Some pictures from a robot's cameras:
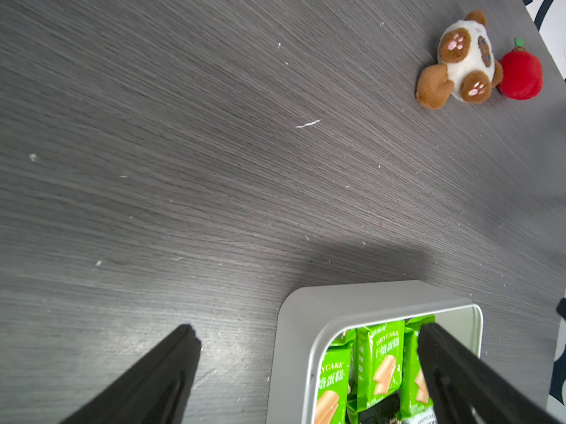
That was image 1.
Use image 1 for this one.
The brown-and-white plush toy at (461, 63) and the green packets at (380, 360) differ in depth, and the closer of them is the green packets.
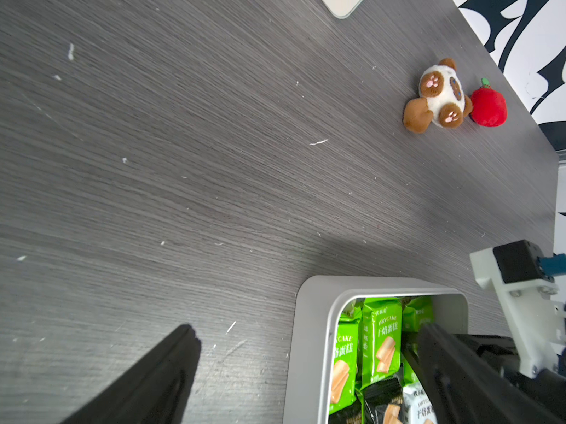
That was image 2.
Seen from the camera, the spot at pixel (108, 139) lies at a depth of 16 centimetres.
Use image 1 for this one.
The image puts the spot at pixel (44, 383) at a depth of 13 centimetres.
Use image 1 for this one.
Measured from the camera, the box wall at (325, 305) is 16 centimetres away.
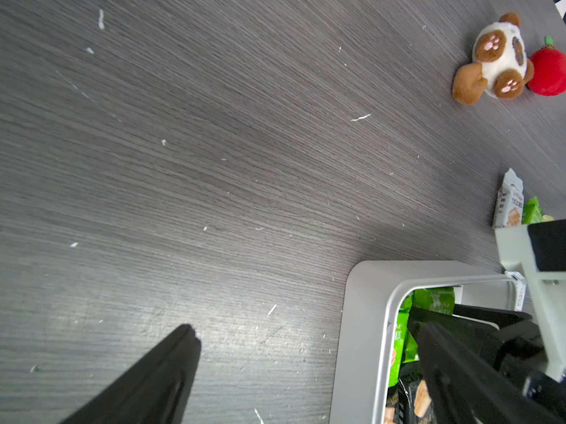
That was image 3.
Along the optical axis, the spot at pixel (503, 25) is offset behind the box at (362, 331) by 4 centimetres.
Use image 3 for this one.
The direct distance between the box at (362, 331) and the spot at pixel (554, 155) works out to 47 centimetres.
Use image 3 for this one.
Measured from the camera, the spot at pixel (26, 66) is 13 centimetres away.
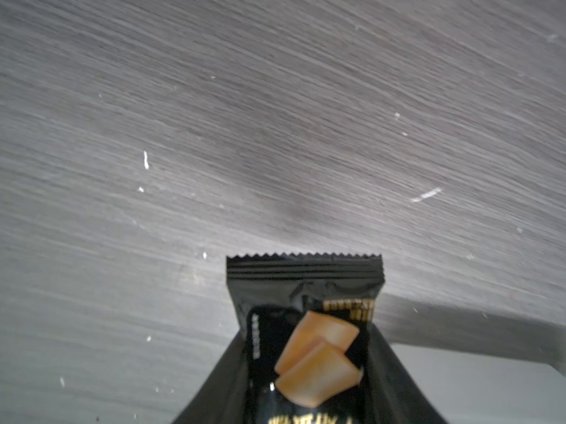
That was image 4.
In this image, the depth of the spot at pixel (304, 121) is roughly 15 centimetres.
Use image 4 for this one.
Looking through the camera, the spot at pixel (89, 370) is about 18 centimetres away.
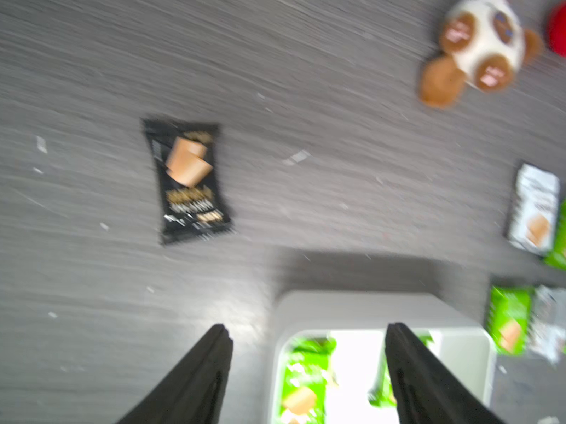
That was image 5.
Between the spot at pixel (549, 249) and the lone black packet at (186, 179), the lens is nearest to the lone black packet at (186, 179).
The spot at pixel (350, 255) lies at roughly 22 centimetres from the camera.
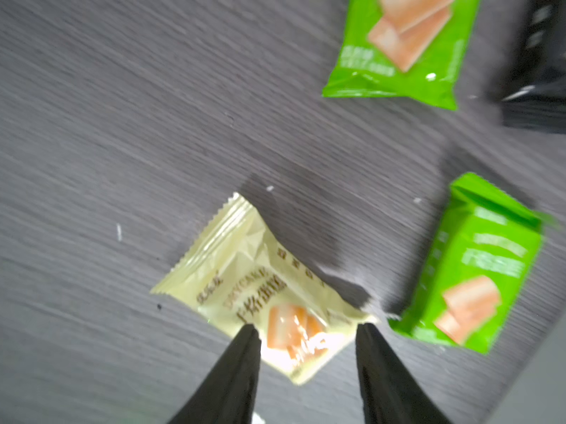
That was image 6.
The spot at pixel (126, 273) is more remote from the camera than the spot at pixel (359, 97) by 2 centimetres.
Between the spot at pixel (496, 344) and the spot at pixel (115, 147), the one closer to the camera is the spot at pixel (115, 147).
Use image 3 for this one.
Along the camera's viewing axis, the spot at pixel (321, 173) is 20 centimetres out.
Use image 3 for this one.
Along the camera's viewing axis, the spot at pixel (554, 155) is 37 centimetres out.
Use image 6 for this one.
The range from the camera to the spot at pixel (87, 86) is 10 centimetres.
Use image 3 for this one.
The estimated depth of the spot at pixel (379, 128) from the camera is 22 centimetres.
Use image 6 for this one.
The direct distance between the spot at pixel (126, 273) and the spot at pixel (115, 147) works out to 5 centimetres.
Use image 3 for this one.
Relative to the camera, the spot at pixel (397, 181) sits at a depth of 23 centimetres.
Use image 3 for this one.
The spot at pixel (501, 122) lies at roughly 30 centimetres from the camera.
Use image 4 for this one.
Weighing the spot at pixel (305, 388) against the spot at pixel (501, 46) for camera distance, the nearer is the spot at pixel (305, 388).
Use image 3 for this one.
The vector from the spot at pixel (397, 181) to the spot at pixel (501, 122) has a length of 21 centimetres.
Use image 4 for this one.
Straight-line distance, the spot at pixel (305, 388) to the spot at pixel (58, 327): 19 centimetres.
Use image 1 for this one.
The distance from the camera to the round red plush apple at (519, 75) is 28 centimetres.
